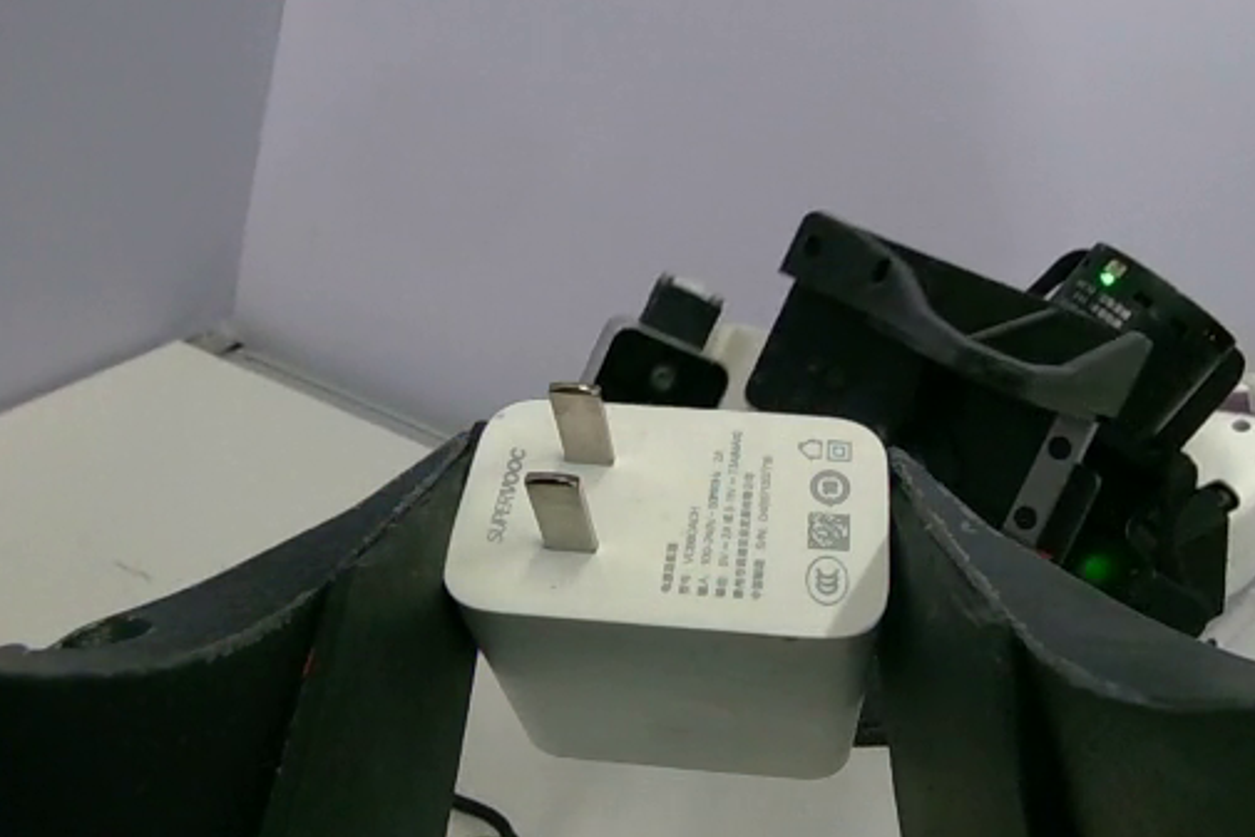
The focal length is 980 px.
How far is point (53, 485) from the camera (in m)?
0.602
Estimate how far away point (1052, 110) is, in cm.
70.0
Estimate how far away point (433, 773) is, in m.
0.110
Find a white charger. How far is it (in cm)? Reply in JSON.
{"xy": [669, 574], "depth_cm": 11.3}
